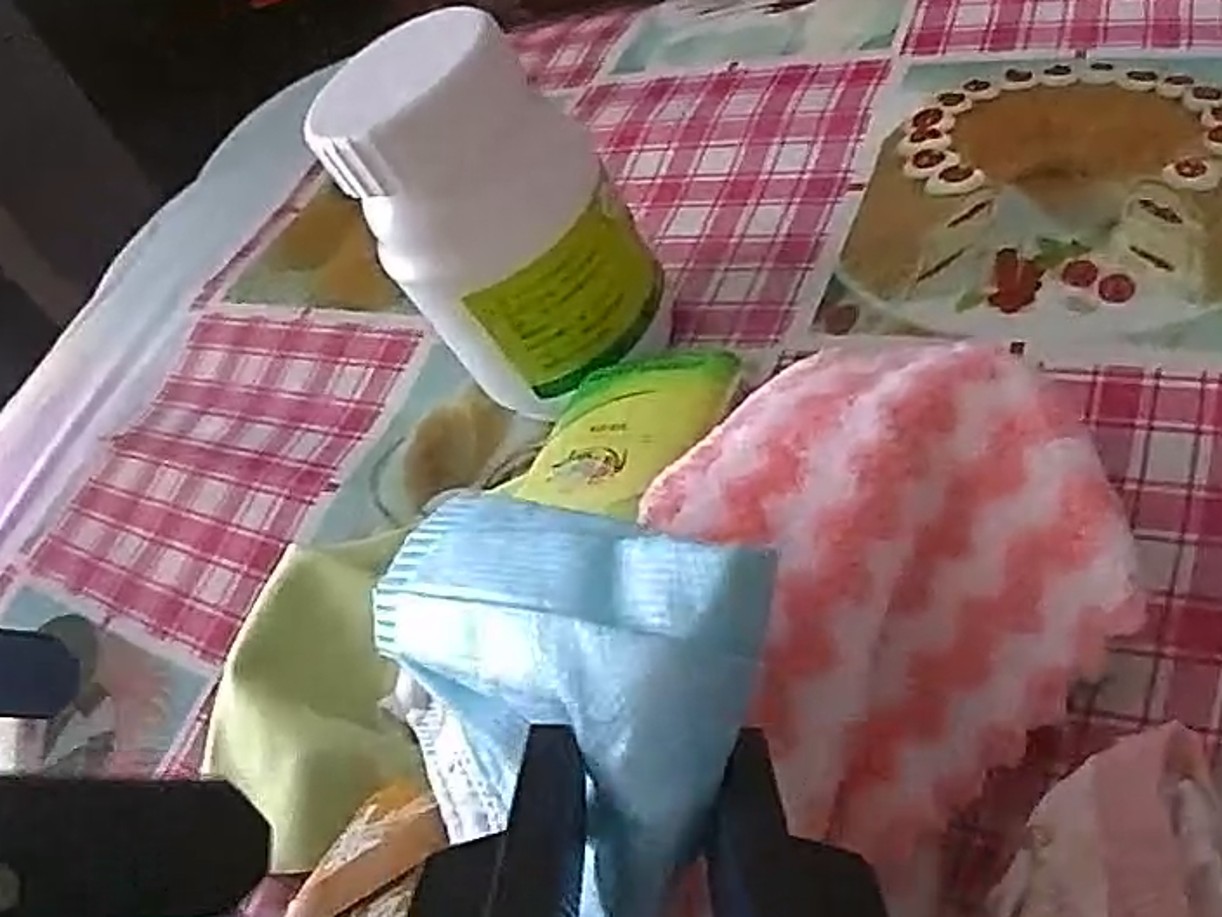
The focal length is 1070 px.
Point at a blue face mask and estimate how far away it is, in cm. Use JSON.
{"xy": [521, 612], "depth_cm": 13.1}
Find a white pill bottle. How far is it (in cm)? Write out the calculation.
Pixel: (502, 226)
Opposite edges: (389, 273), (592, 147)
Size in pixels = sqrt((592 - 389)^2 + (273 - 147)^2) = 239 px
Actual size: about 5.6 cm
Depth = focal length * actual size / size in pixels = 1070 * 5.6 / 239 = 25.1 cm
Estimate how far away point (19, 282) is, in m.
0.683
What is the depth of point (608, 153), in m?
0.354
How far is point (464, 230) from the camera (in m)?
0.232
